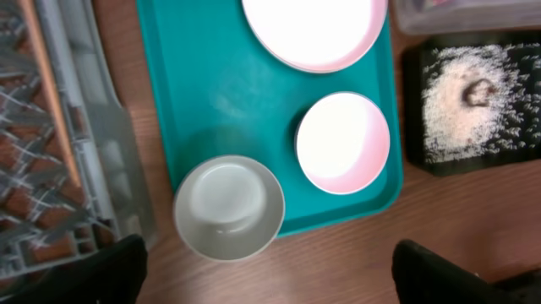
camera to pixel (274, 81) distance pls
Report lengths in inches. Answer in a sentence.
Looking through the camera, pixel (274, 81) is about 13.6 inches away.

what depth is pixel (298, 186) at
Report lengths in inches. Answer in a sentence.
The distance between the camera and pixel (298, 186) comes out to 14.4 inches.

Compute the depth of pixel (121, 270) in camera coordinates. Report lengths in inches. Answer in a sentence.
Relative to the camera, pixel (121, 270) sits at a depth of 3.1 inches.

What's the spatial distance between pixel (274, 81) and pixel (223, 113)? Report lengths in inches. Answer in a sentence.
The real-world distance between pixel (274, 81) and pixel (223, 113) is approximately 3.0 inches.

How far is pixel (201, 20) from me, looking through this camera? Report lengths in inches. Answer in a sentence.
Seen from the camera, pixel (201, 20) lies at a depth of 12.6 inches.

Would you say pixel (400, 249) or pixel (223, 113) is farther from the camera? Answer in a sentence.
Of the pair pixel (400, 249) and pixel (223, 113), the one farther out is pixel (223, 113).

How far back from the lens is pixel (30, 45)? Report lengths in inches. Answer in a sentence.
Relative to the camera, pixel (30, 45) sits at a depth of 10.8 inches.

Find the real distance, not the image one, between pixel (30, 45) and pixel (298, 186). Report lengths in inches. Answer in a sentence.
The straight-line distance between pixel (30, 45) and pixel (298, 186) is 13.1 inches.

